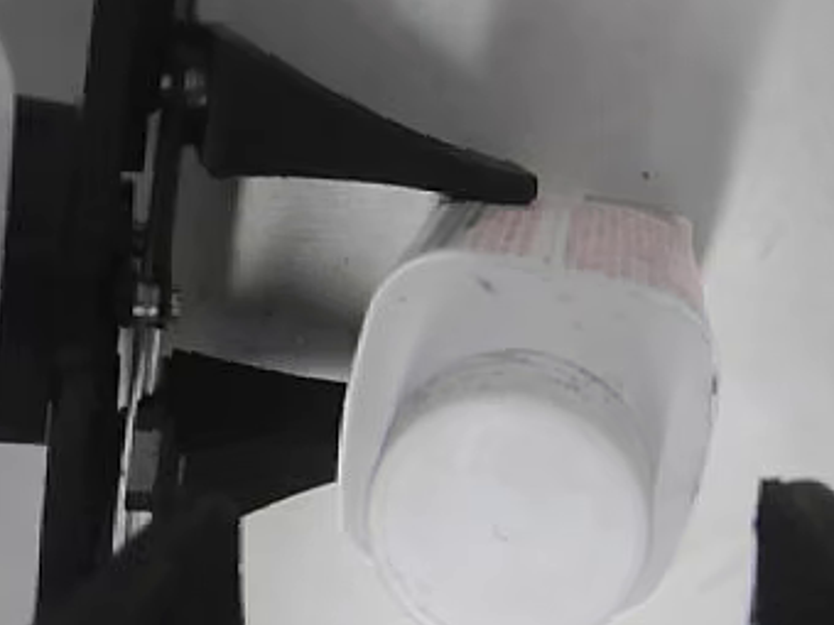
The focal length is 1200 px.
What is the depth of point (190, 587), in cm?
10.1
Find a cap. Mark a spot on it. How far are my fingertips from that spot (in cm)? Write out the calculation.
Where the fingertips would meet: at (499, 575), depth: about 12.1 cm
Cap: at (511, 496), depth: about 16.1 cm
Forward = object depth - fingertip depth = 16.1 - 12.1 = 4.0 cm
Right of the fingertips: about 0.1 cm
Down from the fingertips: about -0.2 cm
Distance = sqrt(forward^2 + right^2 + down^2) = sqrt(4.0^2 + 0.1^2 + (-0.2)^2) = 4.0 cm
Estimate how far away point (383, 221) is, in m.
0.28
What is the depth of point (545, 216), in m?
0.22
